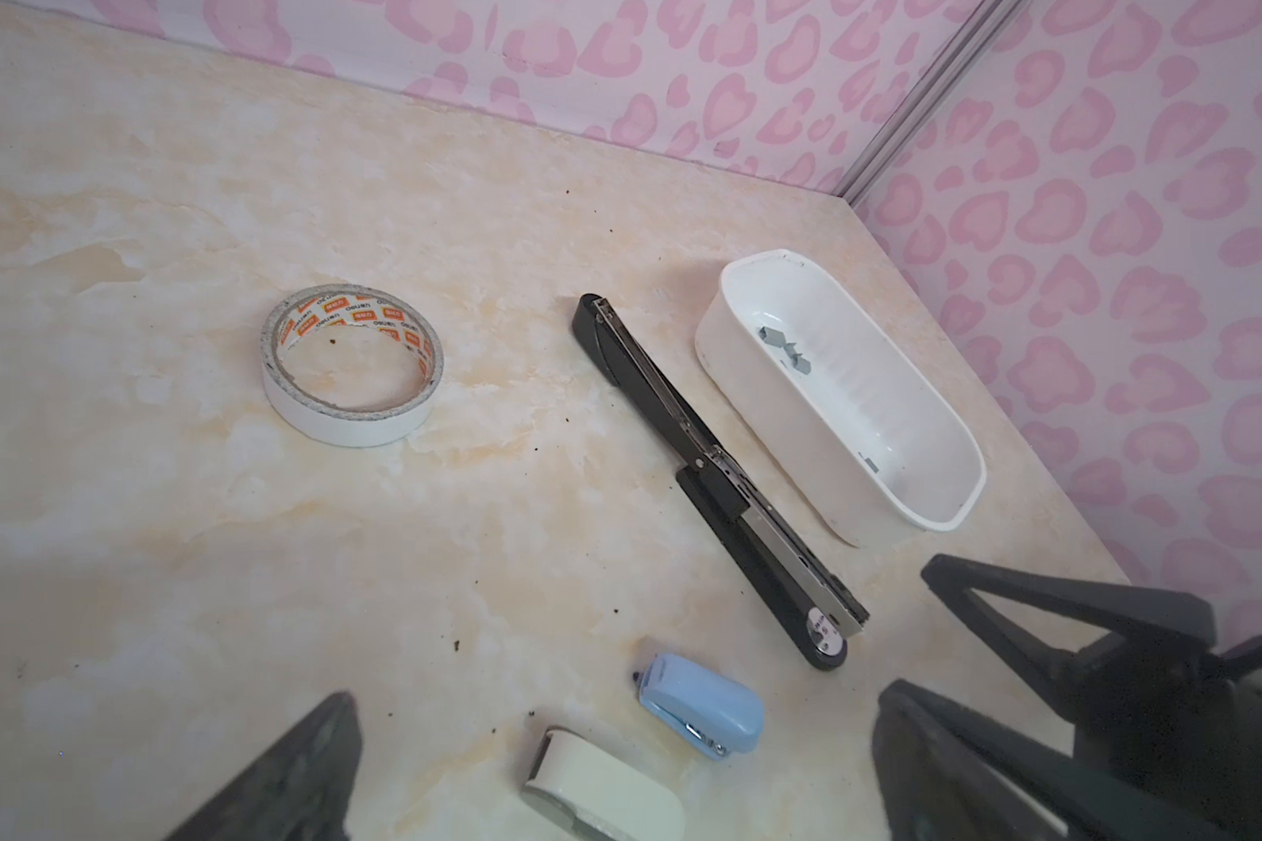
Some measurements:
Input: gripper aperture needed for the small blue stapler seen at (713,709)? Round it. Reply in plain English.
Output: The estimated width of the small blue stapler seen at (713,709) is 4 centimeters.
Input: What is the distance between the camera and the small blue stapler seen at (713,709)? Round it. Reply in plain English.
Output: Along the camera's viewing axis, the small blue stapler seen at (713,709) is 26 centimeters out.
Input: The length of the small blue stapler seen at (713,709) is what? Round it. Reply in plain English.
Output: Measured end to end, the small blue stapler seen at (713,709) is approximately 6 centimeters.
